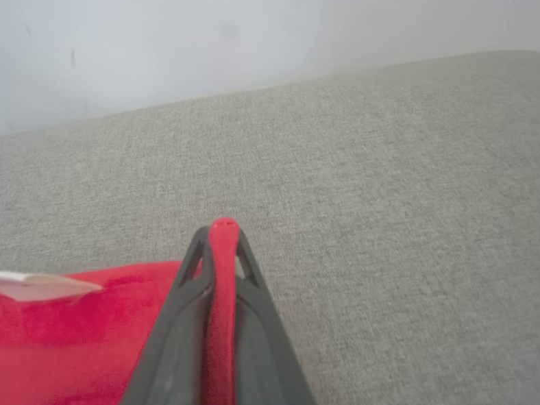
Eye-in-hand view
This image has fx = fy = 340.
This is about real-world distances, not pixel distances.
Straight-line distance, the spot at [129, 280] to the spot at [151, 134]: 13.1 centimeters.
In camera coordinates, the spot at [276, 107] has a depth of 24.8 centimeters.
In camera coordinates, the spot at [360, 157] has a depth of 19.8 centimeters.
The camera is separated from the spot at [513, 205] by 17.0 centimeters.
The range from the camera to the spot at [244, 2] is 36.0 centimeters.
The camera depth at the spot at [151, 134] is 23.6 centimeters.
